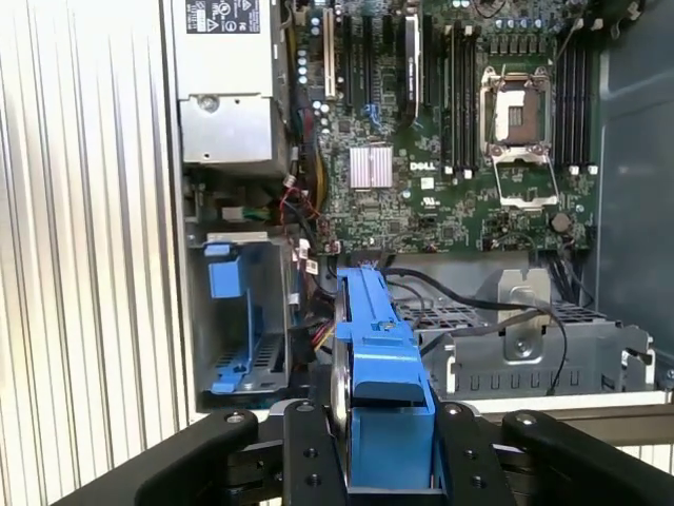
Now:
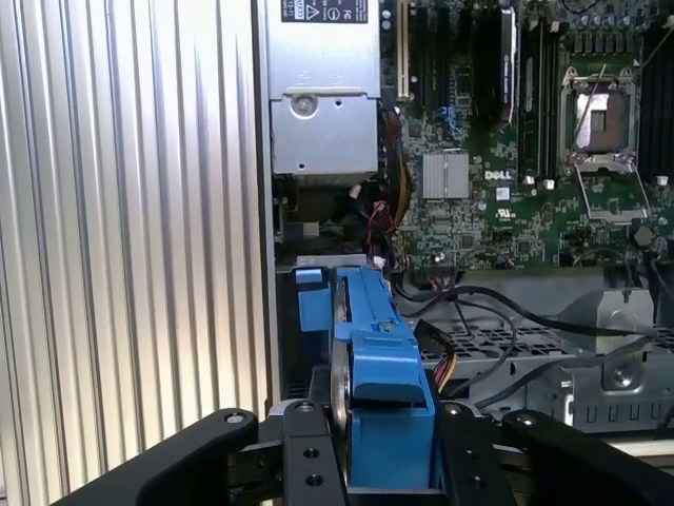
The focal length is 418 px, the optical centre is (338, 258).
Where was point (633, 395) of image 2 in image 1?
[533, 365]
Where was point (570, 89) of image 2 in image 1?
[488, 86]
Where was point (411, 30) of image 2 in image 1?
[338, 35]
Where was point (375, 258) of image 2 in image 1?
[301, 241]
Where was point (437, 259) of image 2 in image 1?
[366, 243]
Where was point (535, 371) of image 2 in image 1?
[435, 341]
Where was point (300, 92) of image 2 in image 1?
[204, 92]
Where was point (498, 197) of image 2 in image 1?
[423, 186]
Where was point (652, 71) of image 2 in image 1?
[564, 70]
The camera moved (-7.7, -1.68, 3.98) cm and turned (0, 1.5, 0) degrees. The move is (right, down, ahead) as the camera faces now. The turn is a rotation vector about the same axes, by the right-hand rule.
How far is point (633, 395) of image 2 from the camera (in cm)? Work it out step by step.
In image 1: (533, 365)
Lens distortion: small
Corrected for the turn = (533, 365) rotated by (0, -1.5, 0) degrees = (520, 364)
Parallax in x = 520 − 633 = -113 px
Pixels from centre = 520 − 338 = 182 px
Depth = (focal length × move right − pixels from centre × move ahead) ÷ parallax = (418 × (-7.7) − 182 × 3.98) ÷ (-113) = (-3218.6 − 724.36) ÷ (-113) = -3942.96 ÷ (-113) = 34.9 cm
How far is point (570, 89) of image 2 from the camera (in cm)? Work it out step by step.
In image 1: (488, 86)
Lens distortion: small
Corrected for the turn = (488, 86) rotated by (0, -1.5, 0) degrees = (476, 88)
Parallax in x = 476 − 570 = -94 px
Pixels from centre = 476 − 338 = 138 px
Depth = (focal length × move right − pixels from centre × move ahead) ÷ parallax = (418 × (-7.7) − 138 × 3.98) ÷ (-94) = (-3218.6 − 549.24) ÷ (-94) = -3767.84 ÷ (-94) = 40.1 cm
